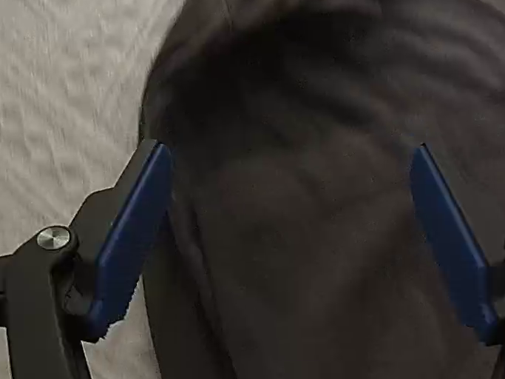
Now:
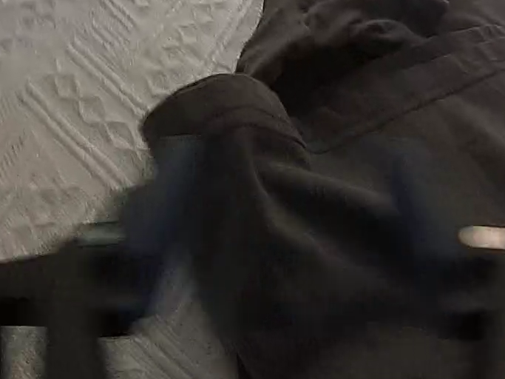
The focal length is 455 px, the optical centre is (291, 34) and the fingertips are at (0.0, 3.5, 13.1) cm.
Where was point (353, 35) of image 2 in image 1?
[288, 9]
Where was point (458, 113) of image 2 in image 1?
[418, 87]
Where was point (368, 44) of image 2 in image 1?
[306, 18]
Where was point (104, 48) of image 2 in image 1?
[23, 48]
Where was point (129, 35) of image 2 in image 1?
[47, 31]
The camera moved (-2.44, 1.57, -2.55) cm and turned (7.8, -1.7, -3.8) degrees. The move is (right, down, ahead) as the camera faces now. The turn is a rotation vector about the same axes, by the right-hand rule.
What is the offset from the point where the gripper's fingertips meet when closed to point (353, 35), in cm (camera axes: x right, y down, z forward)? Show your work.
In image 1: (288, 9)
Lens distortion: small
With the camera's turn undone = (288, 9) rotated by (-7.8, 1.7, 3.8) degrees = (301, 71)
Shift in x = 301 − 353 = -52 px
Pixels from centre = 301 − 291 = 10 px
Depth = (focal length × move right − pixels from centre × move ahead) / shift = (455 × (-2.44) − 10 × (-2.55)) / (-52) = (-1110.2 − (-25.5)) / (-52) = -1084.7 / (-52) = 20.9 cm
Right of the camera = (x − centre x) × depth / focal length = (353 − 291) × 20.9 / 455 = 2.8 cm
Down from the camera = (y − centre y) × depth / focal length = (35 − 34) × 20.9 / 455 = 0.0 cm
Offset = (right, down, depth) − fingertips = (2.8, 0.0, 20.9) − (0.0, 3.5, 13.1) = (2.8, -3.5, 7.8) cm
Between the fingers? no
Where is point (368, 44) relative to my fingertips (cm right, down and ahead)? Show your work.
In image 1: (306, 18)
Lens distortion: small
With the camera's turn undone = (306, 18) rotated by (-7.8, 1.7, 3.8) degrees = (319, 82)
Shift in x = 319 − 368 = -49 px
Pixels from centre = 319 − 291 = 28 px
Depth = (focal length × move right − pixels from centre × move ahead) / shift = (455 × (-2.44) − 28 × (-2.55)) / (-49) = (-1110.2 − (-71.4)) / (-49) = -1038.8 / (-49) = 21.2 cm
Right of the camera = (x − centre x) × depth / focal length = (368 − 291) × 21.2 / 455 = 3.6 cm
Down from the camera = (y − centre y) × depth / focal length = (44 − 34) × 21.2 / 455 = 0.5 cm
Offset = (right, down, depth) − fingertips = (3.6, 0.5, 21.2) − (0.0, 3.5, 13.1) = (3.6, -3.0, 8.1) cm
Between the fingers? no
